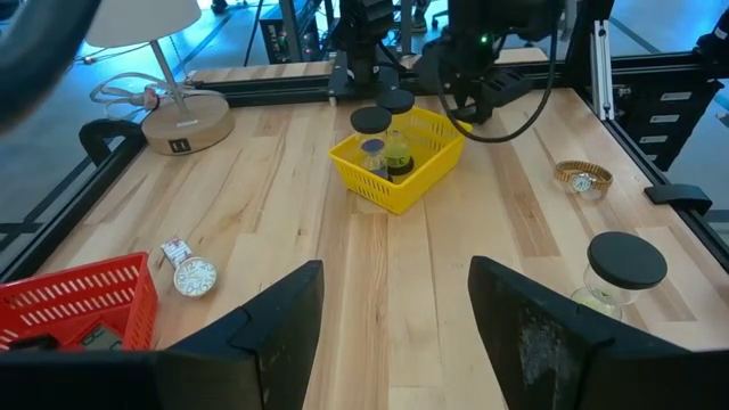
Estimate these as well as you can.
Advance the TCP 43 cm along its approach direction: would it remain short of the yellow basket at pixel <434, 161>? no
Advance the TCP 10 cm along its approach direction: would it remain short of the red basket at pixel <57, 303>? yes
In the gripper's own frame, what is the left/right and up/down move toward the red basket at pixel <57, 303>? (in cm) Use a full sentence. The move is 30.6 cm to the left and 14.9 cm down.
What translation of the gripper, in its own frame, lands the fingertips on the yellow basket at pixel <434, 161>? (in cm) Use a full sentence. The gripper should go 6.6 cm to the right, 3.8 cm down and 32.0 cm forward.
